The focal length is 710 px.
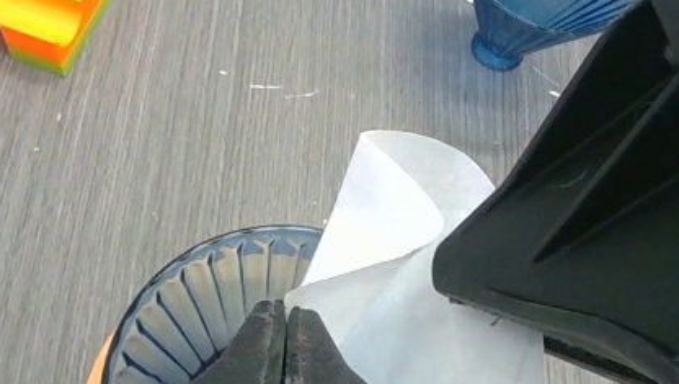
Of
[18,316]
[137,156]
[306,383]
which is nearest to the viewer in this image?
[306,383]

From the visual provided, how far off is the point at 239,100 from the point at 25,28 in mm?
115

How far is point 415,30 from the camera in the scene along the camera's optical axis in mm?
431

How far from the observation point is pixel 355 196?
182 millimetres

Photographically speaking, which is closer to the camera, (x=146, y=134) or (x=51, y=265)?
(x=51, y=265)

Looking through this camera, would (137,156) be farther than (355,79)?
No

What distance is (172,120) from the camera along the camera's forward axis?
376 millimetres

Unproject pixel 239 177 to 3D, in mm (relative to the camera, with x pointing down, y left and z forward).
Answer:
(-7, 53, 368)

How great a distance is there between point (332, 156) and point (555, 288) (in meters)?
0.261

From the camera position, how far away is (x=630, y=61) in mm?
132

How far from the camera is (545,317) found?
0.411ft

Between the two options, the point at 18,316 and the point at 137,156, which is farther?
the point at 137,156

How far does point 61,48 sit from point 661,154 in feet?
1.049

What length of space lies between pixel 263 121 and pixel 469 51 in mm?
135

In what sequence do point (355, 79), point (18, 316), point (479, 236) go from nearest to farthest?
1. point (479, 236)
2. point (18, 316)
3. point (355, 79)

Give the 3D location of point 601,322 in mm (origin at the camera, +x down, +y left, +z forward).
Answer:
(21, -41, 113)

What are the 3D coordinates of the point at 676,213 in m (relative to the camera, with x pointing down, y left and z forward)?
(0.004, -0.053, 0.115)

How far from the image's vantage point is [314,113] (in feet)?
1.291

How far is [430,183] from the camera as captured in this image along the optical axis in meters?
0.182

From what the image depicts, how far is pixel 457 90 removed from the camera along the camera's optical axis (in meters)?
0.417

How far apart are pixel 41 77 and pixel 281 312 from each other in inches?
11.40

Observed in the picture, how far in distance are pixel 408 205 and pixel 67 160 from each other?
0.778 ft

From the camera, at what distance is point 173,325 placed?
0.609 ft
